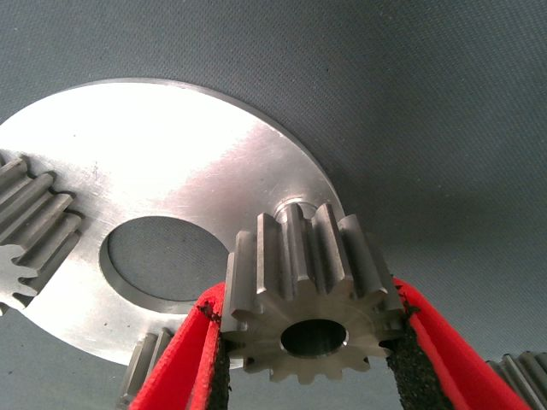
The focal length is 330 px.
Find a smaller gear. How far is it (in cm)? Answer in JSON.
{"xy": [312, 302], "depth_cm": 6.9}
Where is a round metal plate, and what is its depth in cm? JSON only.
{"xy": [139, 147], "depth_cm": 9.1}
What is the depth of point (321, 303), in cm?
7.0
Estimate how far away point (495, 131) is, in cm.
10.0
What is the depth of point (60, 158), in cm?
9.2
